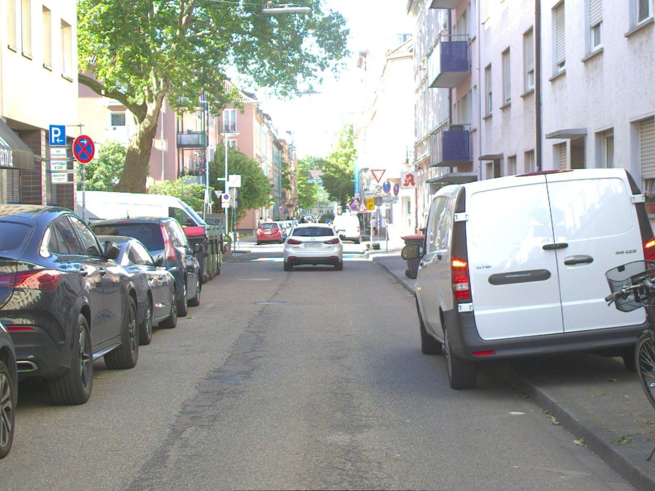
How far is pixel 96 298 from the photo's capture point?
36.9 ft

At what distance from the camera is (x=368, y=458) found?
9069 millimetres

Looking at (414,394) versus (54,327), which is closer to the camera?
(54,327)

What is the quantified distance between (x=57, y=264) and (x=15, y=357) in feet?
6.32

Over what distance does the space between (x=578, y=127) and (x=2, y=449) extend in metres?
19.8

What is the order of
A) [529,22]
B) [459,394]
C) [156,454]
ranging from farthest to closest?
[529,22]
[459,394]
[156,454]

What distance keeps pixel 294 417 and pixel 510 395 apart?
251cm

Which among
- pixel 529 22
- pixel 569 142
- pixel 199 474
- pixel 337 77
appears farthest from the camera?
pixel 337 77

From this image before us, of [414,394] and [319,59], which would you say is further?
[319,59]

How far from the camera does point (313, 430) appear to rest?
405 inches

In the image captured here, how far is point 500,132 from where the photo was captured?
3997 cm

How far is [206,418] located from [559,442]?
9.01ft

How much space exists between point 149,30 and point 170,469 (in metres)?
45.1

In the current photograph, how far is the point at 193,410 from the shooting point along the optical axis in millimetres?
11192

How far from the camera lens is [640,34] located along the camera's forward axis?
70.2 feet

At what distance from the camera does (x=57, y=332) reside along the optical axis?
1098 centimetres

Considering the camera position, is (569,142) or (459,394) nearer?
(459,394)

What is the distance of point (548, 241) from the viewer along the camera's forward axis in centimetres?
1193

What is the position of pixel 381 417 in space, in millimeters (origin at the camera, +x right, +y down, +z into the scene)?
(419, 1338, 10953)

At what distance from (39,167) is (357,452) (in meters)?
19.3

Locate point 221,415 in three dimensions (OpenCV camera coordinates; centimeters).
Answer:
(-83, 132, 1095)

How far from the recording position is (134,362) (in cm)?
1462

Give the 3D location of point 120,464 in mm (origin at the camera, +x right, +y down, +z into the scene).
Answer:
(-1293, 1363, 8783)
